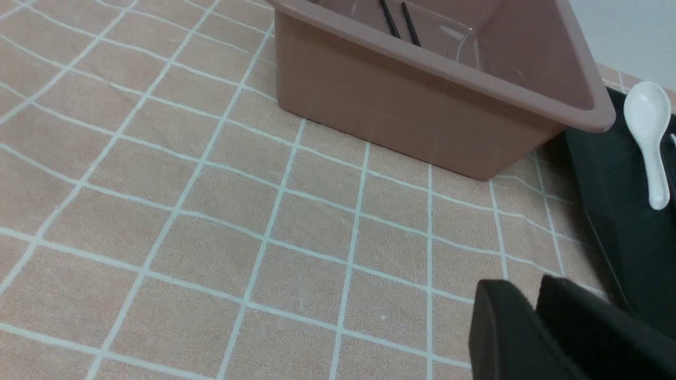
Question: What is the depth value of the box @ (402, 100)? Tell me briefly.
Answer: 28.5 cm or so.

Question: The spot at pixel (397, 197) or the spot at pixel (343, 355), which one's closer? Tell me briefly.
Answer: The spot at pixel (343, 355), it seems.

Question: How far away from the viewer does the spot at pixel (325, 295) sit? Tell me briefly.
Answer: Roughly 23.6 cm.

